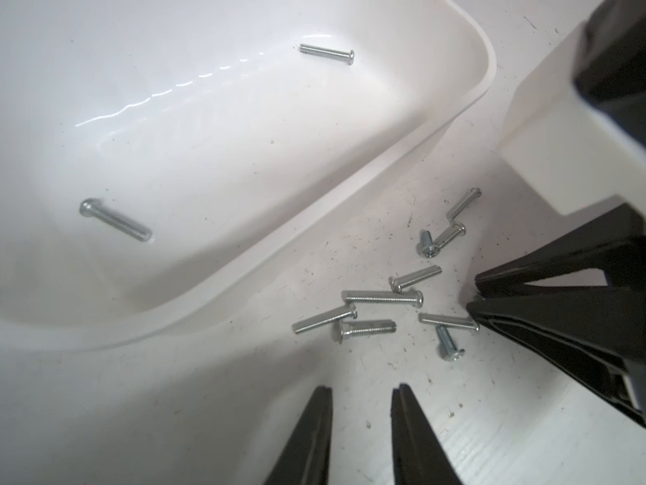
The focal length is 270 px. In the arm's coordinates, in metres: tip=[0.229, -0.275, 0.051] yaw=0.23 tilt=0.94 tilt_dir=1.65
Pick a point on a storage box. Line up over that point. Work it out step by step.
Storage box: at (231, 148)
Where the gripper would land: (347, 392)
Error right in the picture ≈ -0.077 m
Error up in the picture ≈ 0.129 m
Picture right, in the arm's axes = (cos(yaw), sin(yaw)) = (cos(0.23), sin(0.23)) = (0.974, 0.228)
Picture up, in the arm's axes = (-sin(yaw), cos(yaw)) = (-0.228, 0.974)
Move = error right × picture right + error up × picture up = -0.077 × (0.974, 0.228) + 0.129 × (-0.228, 0.974) = (-0.104, 0.108) m
New position = tip + move = (0.229, -0.275) + (-0.104, 0.108) = (0.125, -0.167) m
Length of the move = √((-0.104)² + 0.108²) = 0.150 m
Lined up already (within 0.02 m)? 0.150 ≥ 0.02, so no
